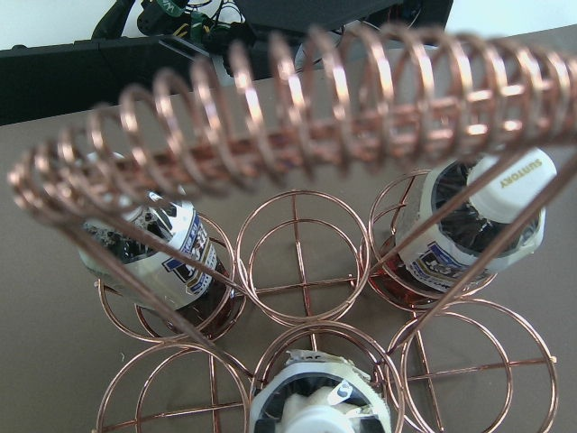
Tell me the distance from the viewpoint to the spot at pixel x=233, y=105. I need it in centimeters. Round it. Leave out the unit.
45
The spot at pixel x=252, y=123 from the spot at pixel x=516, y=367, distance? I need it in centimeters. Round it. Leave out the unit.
36
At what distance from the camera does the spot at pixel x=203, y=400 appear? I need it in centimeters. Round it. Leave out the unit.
35
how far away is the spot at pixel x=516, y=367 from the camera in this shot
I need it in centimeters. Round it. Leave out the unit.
34
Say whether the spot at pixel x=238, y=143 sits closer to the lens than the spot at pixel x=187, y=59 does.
yep
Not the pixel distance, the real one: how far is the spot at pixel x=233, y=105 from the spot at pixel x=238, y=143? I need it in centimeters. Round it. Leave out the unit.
40
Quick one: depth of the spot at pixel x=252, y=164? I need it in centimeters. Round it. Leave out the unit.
7
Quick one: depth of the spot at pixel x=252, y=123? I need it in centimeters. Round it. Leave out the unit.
7
